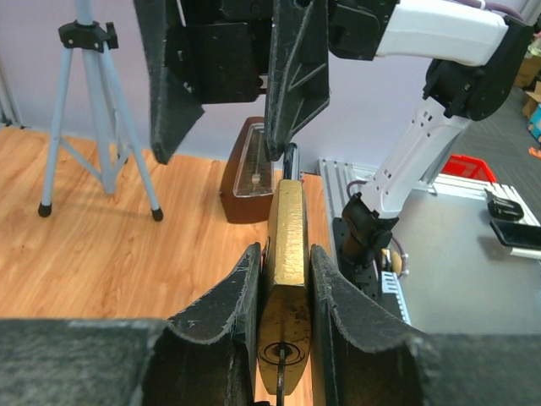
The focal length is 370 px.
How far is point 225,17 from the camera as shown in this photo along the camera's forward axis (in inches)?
8.52

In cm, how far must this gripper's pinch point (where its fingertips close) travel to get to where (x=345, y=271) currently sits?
55.6

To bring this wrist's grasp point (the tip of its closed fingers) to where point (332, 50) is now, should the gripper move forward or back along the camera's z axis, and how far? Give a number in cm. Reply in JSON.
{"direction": "forward", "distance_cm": 16.8}

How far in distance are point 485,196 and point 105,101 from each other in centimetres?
93.7

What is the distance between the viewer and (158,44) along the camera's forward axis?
190mm

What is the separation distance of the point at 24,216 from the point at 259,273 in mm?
680

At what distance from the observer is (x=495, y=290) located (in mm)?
717

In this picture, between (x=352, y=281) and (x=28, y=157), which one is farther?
(x=28, y=157)

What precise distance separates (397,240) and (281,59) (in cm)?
67.3

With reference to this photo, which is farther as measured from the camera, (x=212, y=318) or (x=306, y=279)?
(x=306, y=279)

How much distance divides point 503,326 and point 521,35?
1.700 ft

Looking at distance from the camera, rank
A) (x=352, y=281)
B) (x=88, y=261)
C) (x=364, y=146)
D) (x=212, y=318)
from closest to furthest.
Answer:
(x=212, y=318)
(x=88, y=261)
(x=352, y=281)
(x=364, y=146)

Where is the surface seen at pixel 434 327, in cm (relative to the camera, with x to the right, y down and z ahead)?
(28.9, 22.1, 62.7)

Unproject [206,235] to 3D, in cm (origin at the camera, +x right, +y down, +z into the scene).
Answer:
(-11.8, 6.1, 69.0)

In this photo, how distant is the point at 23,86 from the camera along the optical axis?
81.3 centimetres

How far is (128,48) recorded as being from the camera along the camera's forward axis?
755 millimetres

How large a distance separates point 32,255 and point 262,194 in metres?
0.392

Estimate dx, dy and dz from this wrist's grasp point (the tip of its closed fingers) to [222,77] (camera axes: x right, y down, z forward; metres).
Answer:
(-0.037, -0.099, 0.087)

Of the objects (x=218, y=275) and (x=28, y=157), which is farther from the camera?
(x=28, y=157)

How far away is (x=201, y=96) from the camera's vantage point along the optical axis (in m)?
0.239

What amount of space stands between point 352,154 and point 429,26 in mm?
576

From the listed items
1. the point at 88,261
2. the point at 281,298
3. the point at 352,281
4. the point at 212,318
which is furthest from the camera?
the point at 352,281

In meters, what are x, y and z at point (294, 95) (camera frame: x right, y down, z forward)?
(0.013, -0.058, 0.196)

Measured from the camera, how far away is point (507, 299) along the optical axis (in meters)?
0.708

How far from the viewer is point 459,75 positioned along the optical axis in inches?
17.62

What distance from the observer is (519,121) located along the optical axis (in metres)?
3.576

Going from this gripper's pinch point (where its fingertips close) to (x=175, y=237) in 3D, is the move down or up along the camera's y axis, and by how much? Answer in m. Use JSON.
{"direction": "down", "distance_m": 0.044}
